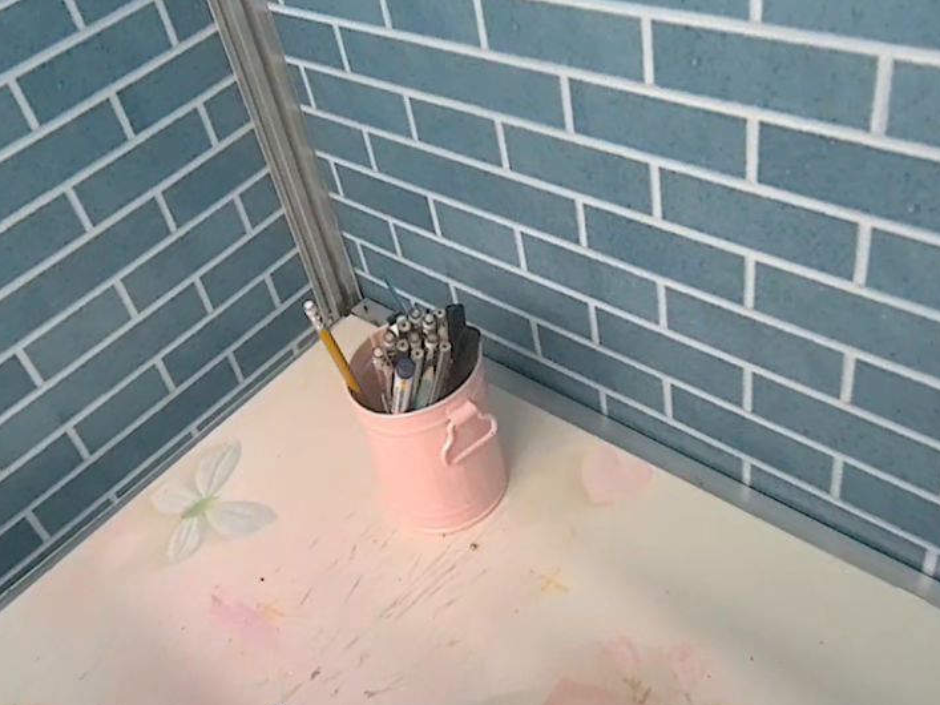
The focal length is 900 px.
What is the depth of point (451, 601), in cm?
61.1
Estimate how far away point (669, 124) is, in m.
0.500
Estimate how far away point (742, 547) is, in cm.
59.1
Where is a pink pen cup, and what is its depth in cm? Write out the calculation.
Position in the image: (435, 452)
Opposite edges: (376, 469), (499, 436)
Apparent size = sqrt((499 - 376)^2 + (469 - 436)^2) = 127 px
Actual size: about 8.6 cm
Depth = focal length * actual size / apparent size = 900 * 8.6 / 127 = 60.9 cm
